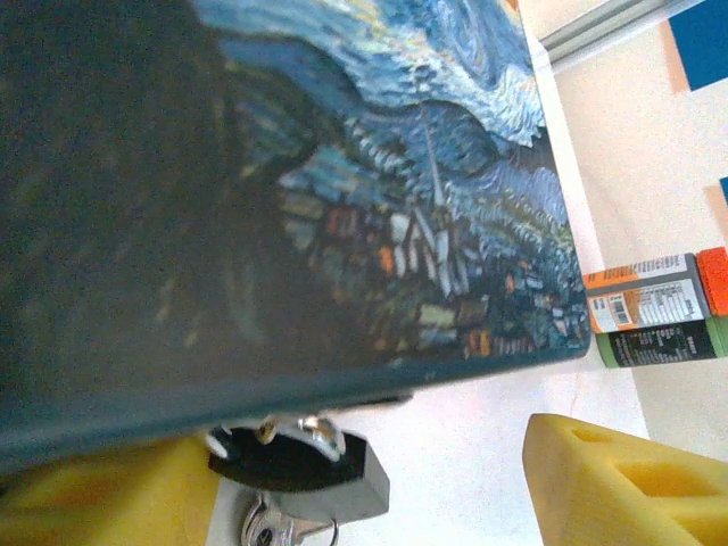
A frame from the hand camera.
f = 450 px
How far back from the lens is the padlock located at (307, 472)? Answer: 3.4 inches
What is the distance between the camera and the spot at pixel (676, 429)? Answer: 20.3 inches
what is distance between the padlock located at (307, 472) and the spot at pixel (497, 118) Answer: 3.2 inches
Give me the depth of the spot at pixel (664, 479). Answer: 2.8 inches
